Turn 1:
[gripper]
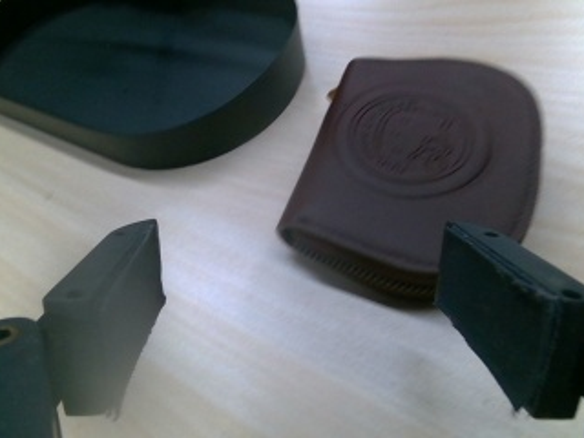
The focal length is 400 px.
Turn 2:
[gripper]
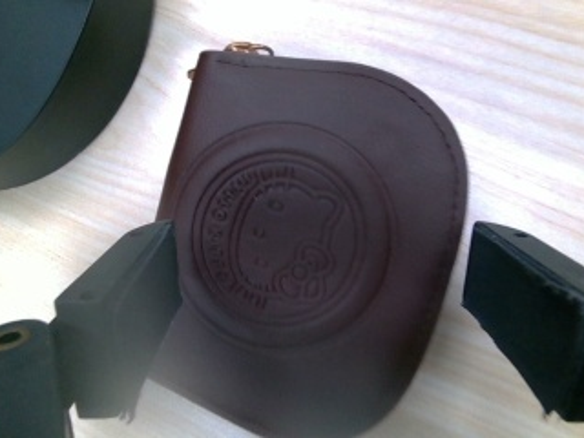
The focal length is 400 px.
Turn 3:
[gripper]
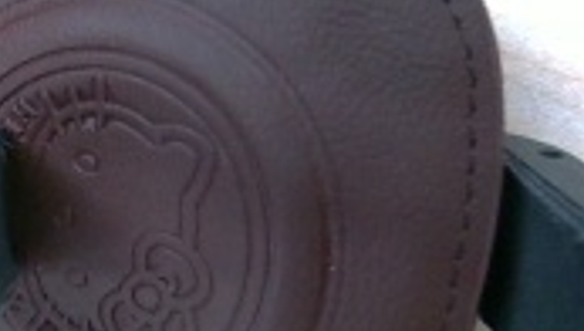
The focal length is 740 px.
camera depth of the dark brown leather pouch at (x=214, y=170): 0.090 m
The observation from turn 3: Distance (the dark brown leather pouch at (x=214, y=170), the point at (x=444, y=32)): 0.031 m
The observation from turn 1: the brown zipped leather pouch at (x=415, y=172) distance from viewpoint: 0.155 m
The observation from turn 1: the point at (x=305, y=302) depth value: 0.164 m
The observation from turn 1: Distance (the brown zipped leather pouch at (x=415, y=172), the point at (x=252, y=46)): 0.161 m
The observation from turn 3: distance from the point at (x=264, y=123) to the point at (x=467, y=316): 0.031 m
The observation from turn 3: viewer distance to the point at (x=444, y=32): 0.084 m
